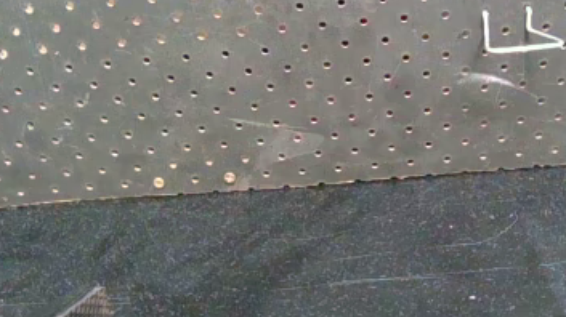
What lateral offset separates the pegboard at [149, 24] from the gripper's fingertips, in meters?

Left by 0.146m.

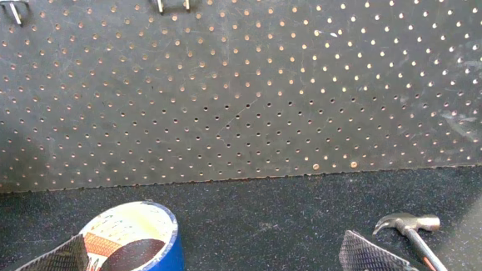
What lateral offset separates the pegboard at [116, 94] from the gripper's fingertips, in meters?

Left by 0.121m.

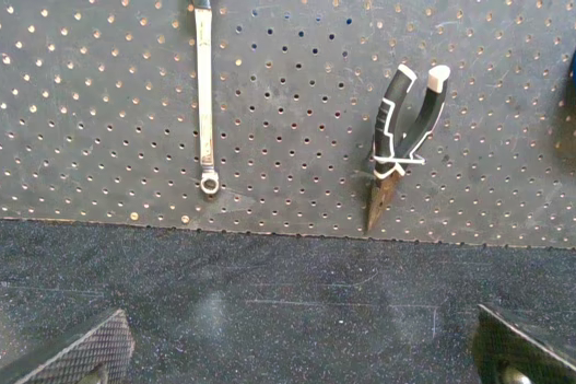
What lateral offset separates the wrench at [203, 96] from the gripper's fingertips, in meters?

Left by 0.094m.

